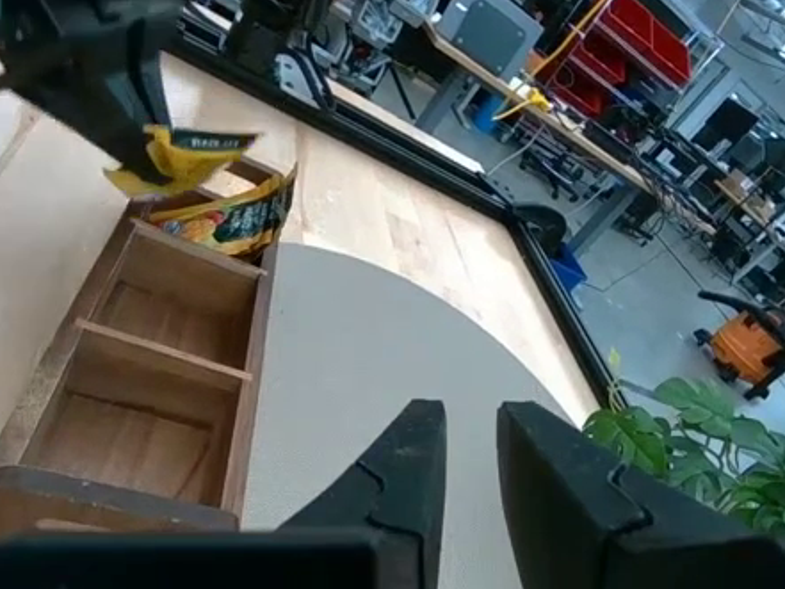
[INFO] the yellow packet at (191, 152) sideways correction: left 5 inches
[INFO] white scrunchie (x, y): not in frame
